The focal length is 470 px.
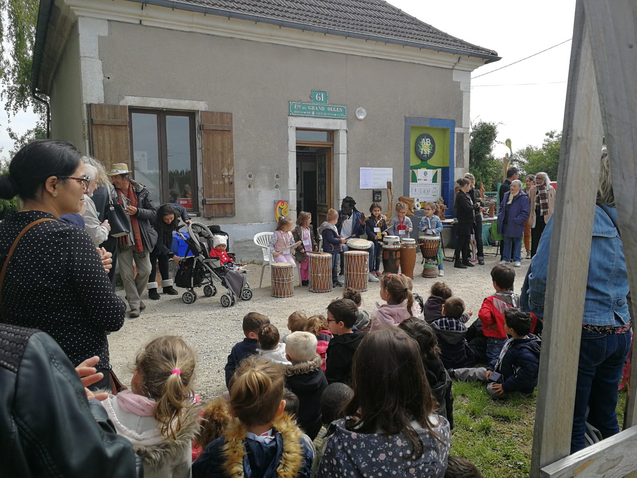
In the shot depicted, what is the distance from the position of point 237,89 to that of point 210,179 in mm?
1669

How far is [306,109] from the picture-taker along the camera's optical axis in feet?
29.3

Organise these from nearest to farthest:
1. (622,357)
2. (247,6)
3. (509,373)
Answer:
(622,357)
(509,373)
(247,6)

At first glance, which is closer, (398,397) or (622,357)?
(398,397)

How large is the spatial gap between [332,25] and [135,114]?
4001 millimetres

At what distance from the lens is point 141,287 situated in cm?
598

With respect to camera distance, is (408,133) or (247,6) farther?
(408,133)

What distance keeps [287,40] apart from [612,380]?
7.91 m

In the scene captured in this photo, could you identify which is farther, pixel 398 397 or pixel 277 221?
pixel 277 221

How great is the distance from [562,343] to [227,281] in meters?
5.12

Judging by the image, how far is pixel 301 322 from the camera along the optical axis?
3727mm

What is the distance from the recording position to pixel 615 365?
222cm

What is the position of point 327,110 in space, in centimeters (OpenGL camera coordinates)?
(17, 250, -912)

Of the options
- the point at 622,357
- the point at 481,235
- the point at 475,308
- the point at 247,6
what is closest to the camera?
the point at 622,357

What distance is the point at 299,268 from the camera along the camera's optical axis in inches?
292

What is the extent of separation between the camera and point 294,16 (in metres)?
8.65

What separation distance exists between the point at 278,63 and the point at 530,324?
6895 millimetres

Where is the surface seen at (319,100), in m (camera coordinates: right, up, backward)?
(0.02, 2.67, -9.05)

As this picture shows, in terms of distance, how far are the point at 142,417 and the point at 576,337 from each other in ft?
5.12

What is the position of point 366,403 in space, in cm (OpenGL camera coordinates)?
(17, -59, -167)

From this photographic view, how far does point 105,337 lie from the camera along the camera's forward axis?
6.36 feet

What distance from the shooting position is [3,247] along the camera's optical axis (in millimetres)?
1673

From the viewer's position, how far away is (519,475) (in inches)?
104
